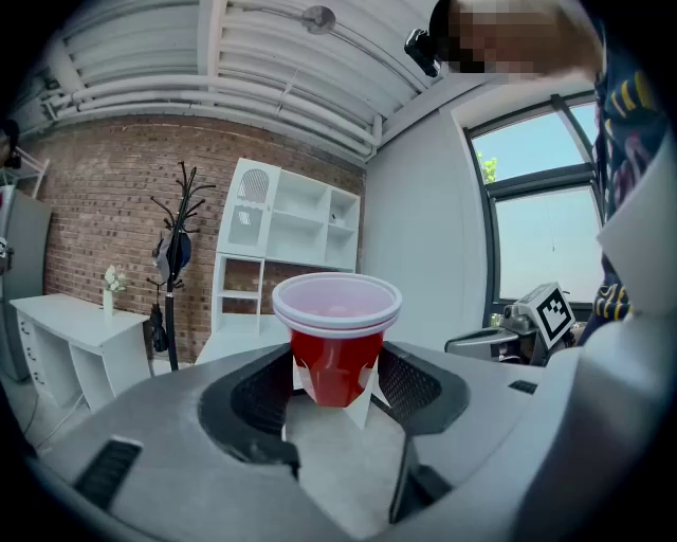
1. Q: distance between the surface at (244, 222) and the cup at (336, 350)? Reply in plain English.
Somewhere around 41.2in.
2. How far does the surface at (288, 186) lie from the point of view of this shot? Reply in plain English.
Roughly 47.1in.
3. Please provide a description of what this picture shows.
A gripper holds red and white plastic cups in a bright room with a brick wall, white furniture, a black coat stand and a large window, while a person stands at the right.
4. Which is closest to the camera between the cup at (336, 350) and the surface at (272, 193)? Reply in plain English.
The cup at (336, 350) is closer.
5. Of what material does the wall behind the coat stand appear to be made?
Reddish-brown brick
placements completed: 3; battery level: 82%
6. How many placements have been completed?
Three placements have been completed.
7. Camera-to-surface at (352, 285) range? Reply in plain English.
4.7in, roughly.
